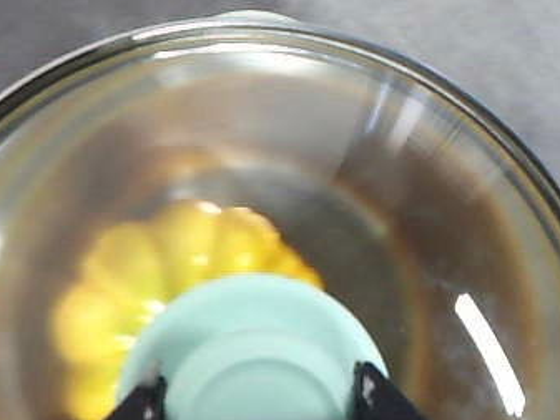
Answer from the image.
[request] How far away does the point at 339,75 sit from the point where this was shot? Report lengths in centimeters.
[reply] 16
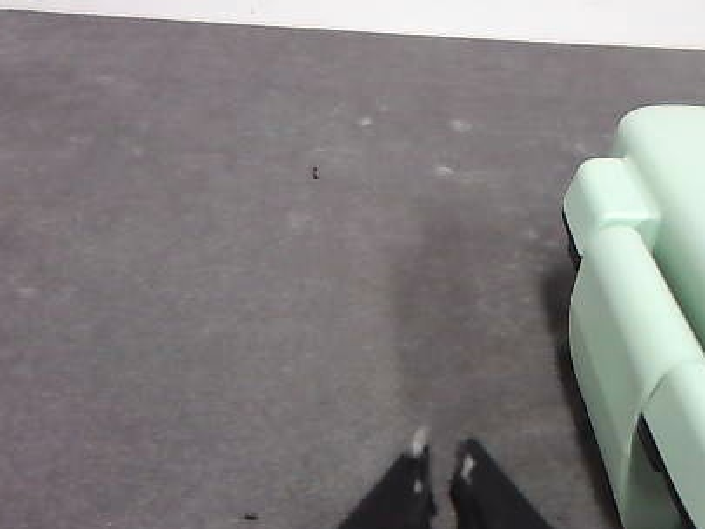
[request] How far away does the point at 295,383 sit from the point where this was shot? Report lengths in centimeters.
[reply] 31
